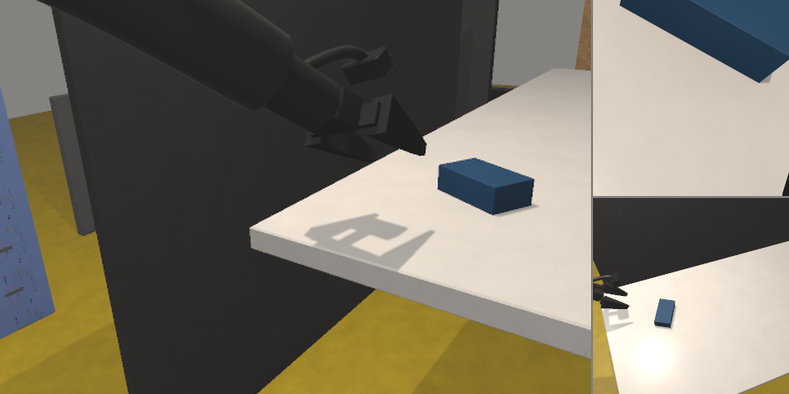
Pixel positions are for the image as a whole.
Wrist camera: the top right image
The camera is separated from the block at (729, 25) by 180 millimetres.
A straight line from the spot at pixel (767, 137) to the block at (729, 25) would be 73 millimetres long.
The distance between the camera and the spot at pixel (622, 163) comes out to 164 millimetres.
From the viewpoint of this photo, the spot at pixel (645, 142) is 173 millimetres away.
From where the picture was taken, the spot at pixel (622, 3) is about 197 millimetres away.
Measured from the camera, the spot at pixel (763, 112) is 207 millimetres away.
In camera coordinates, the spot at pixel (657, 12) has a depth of 193 millimetres.
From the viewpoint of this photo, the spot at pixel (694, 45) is 206 millimetres away.
